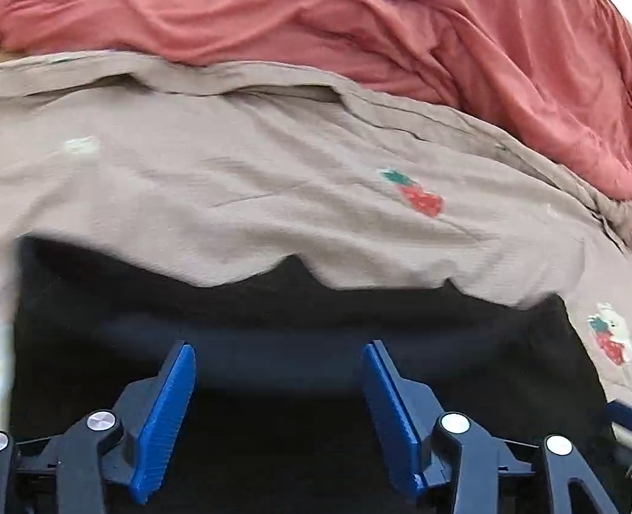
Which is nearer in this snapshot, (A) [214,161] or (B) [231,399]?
(B) [231,399]

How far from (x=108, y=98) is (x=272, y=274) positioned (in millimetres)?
259

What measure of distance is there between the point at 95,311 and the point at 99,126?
200 millimetres

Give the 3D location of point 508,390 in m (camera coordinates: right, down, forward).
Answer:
(0.136, 0.091, 0.224)

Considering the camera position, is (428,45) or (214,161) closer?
(214,161)

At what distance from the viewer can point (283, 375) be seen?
0.592 ft

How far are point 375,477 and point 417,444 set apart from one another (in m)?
0.11

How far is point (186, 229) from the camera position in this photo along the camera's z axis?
0.25 meters

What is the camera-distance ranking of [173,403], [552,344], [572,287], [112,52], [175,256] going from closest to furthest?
[173,403], [175,256], [552,344], [112,52], [572,287]

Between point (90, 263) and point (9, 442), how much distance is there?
15.3 cm

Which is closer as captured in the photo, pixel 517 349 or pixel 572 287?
pixel 517 349

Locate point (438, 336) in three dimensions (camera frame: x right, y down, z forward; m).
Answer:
(0.083, 0.052, 0.238)

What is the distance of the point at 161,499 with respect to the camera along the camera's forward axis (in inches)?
5.03

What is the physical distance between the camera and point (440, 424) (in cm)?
7.5

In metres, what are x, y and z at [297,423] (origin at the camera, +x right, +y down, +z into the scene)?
(-0.008, 0.082, 0.172)

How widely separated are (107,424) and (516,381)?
0.842 feet

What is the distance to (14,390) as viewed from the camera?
133mm

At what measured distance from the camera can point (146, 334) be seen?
0.569 feet

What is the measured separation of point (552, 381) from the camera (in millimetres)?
238

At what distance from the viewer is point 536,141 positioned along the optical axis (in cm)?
50.5

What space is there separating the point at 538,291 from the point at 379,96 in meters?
0.30

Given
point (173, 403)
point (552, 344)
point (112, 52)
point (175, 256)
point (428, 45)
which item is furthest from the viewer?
point (428, 45)

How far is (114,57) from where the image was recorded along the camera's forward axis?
309 millimetres
